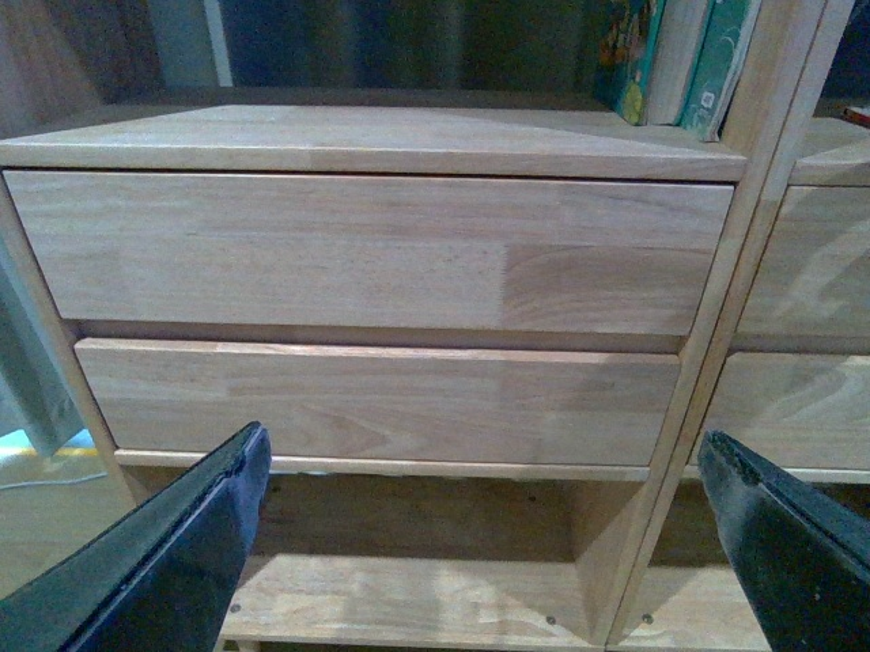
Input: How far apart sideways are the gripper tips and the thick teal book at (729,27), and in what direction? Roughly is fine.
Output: Seen from the wrist camera, the thick teal book at (729,27) is offset from the fingertips by 0.21 meters to the right.
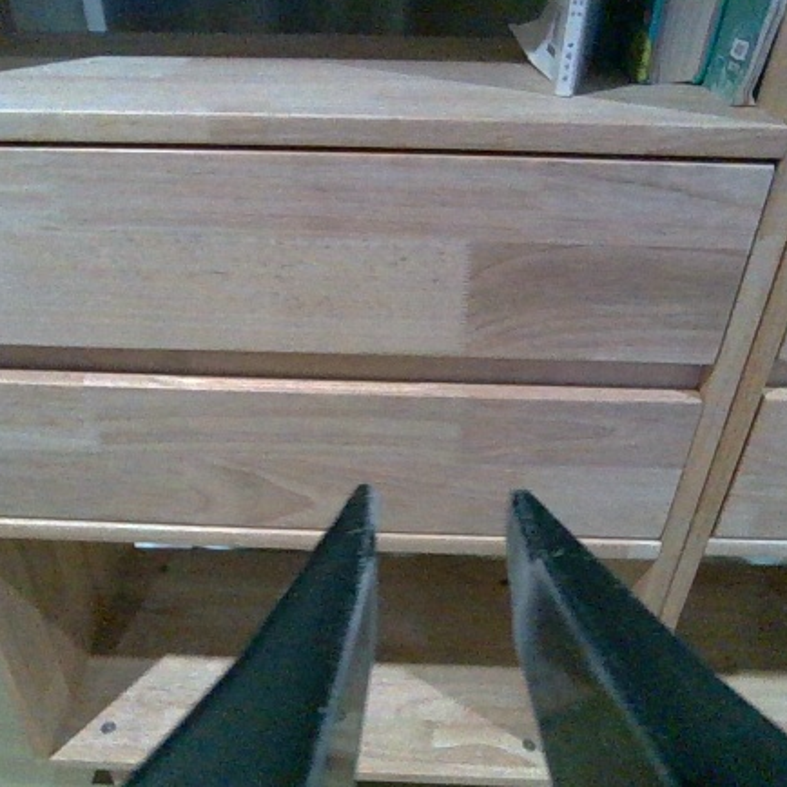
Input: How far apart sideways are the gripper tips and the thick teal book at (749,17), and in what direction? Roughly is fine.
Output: Seen from the wrist camera, the thick teal book at (749,17) is offset from the fingertips by 0.21 meters to the right.
